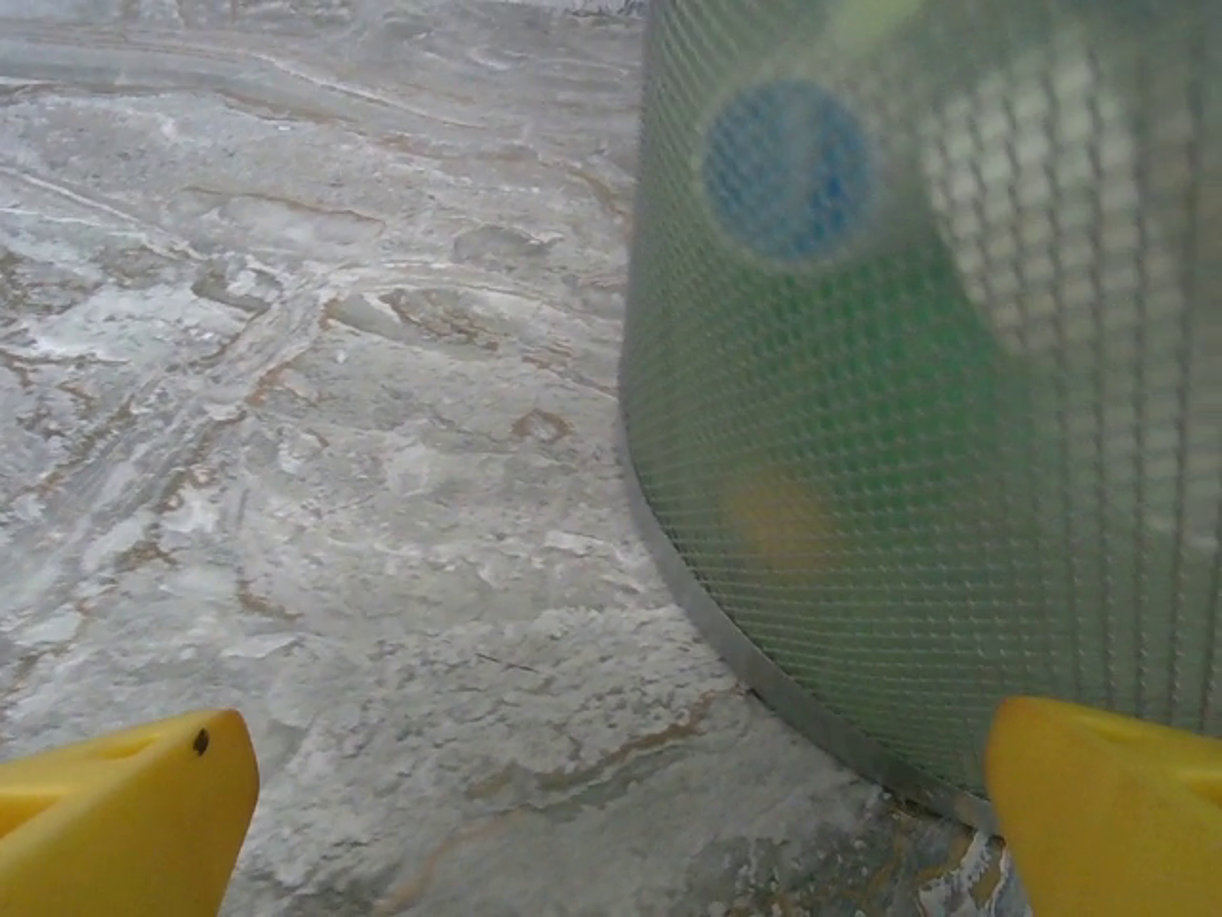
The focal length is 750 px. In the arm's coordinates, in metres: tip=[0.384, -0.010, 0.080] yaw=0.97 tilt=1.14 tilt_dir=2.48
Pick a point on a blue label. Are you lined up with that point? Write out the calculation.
Blue label: at (787, 176)
Spot straight below the gripper: (586, 855)
Error right in the image ≈ 0.016 m
Error up in the image ≈ 0.051 m
Image right, in the arm's axes = (cos(yaw), sin(yaw)) = (cos(0.97), sin(0.97)) = (0.565, 0.825)
Image up, in the arm's axes = (-sin(yaw), cos(yaw)) = (-0.825, 0.565)
Move = error right × image right + error up × image up = 0.016 × (0.565, 0.825) + 0.051 × (-0.825, 0.565) = (-0.033, 0.042) m
New position = tip + move = (0.384, -0.010) + (-0.033, 0.042) = (0.351, 0.032) m
Distance to move = √((-0.033)² + 0.042²) = 0.053 m
Lined up (within 0.02 m)? 0.053 ≥ 0.02, so no
